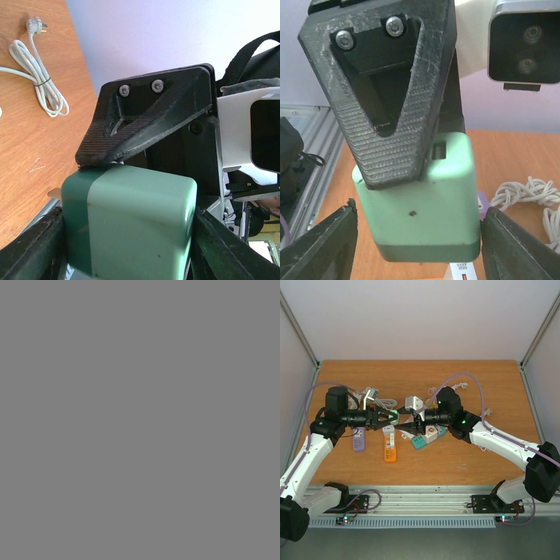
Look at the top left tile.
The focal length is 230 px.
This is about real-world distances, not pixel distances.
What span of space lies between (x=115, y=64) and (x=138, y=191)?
2.404 feet

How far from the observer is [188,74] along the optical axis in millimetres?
118

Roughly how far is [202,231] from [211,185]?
2.84 inches

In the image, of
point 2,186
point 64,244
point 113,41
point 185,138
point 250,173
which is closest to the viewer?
point 64,244

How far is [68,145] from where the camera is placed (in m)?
0.55

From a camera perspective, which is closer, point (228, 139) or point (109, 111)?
point (109, 111)

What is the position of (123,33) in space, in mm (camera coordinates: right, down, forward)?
(-52, -334, 709)

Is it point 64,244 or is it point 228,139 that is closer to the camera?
point 64,244

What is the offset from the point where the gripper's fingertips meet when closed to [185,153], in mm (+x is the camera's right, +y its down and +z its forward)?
(33, -24, 52)

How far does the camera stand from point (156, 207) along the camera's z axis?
6.8cm

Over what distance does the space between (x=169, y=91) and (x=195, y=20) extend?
2.135ft

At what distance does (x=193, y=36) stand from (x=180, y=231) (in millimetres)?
710

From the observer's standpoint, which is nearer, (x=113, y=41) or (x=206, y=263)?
(x=206, y=263)

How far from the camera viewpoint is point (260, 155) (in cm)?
13.6

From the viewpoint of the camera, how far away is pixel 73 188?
0.08 metres

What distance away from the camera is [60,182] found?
49.3 centimetres

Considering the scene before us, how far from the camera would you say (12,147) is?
1.265ft

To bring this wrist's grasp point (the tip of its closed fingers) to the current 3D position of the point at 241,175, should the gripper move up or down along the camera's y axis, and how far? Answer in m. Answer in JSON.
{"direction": "down", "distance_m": 0.040}

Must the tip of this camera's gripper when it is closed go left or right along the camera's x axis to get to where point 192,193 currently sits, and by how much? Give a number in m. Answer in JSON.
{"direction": "right", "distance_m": 0.022}

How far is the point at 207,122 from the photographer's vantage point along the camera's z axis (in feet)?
0.44

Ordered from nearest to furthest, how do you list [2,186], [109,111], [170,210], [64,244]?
[170,210], [64,244], [109,111], [2,186]

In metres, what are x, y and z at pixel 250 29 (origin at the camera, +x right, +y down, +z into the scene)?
(0.308, -0.307, 0.643)

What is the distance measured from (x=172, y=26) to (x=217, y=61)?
0.17m

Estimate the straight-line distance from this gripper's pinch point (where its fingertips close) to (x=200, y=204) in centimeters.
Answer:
5.9

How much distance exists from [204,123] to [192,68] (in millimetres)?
33

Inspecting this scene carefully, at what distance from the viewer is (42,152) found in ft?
1.50

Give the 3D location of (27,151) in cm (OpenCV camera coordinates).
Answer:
(-21.2, 2.3, 41.8)
